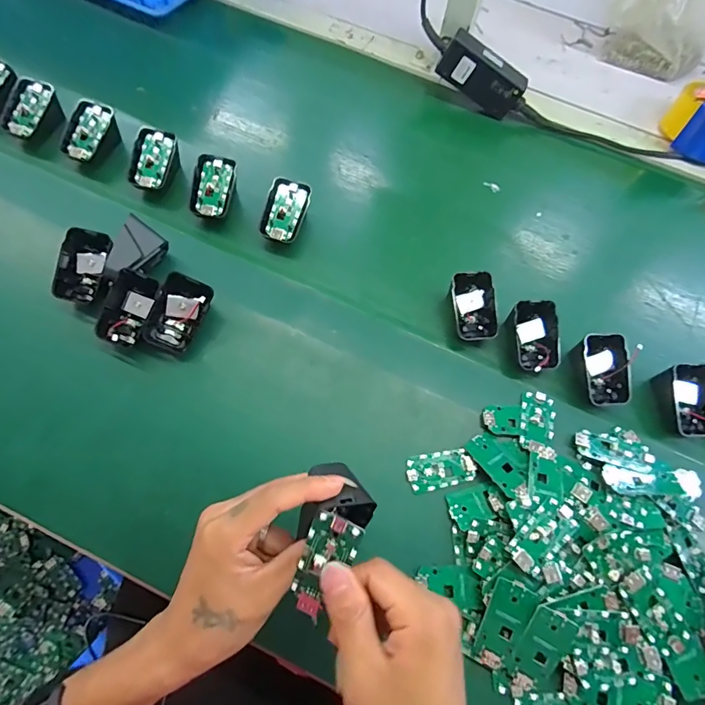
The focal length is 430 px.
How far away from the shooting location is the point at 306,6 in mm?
673

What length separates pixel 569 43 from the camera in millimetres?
703

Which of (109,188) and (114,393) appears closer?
(114,393)

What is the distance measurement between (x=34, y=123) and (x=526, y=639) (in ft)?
2.363

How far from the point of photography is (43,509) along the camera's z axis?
0.348m

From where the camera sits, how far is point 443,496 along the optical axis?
0.375m

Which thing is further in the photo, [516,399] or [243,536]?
[516,399]

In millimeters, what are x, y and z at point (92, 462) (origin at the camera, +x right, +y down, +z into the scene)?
(-222, 94, 364)

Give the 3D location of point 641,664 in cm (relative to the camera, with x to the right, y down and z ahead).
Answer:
(22.0, 23.8, 32.6)

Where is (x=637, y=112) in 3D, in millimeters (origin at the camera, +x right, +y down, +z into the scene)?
(427, -360, 641)

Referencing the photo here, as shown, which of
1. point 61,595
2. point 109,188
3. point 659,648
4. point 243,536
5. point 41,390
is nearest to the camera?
point 243,536

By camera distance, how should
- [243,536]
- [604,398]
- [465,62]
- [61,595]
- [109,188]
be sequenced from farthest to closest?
[61,595] > [465,62] > [109,188] > [604,398] > [243,536]

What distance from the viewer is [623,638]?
32.8 cm

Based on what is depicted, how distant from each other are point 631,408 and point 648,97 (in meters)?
0.532

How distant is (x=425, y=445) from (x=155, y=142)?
0.443 meters

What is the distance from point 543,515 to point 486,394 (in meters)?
0.116

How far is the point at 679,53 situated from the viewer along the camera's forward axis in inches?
25.38

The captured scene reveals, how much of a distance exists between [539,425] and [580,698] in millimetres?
208

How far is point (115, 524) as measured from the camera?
1.130ft

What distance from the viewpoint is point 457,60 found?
21.92 inches

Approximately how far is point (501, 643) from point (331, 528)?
188 mm

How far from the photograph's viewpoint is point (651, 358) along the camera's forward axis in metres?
0.461
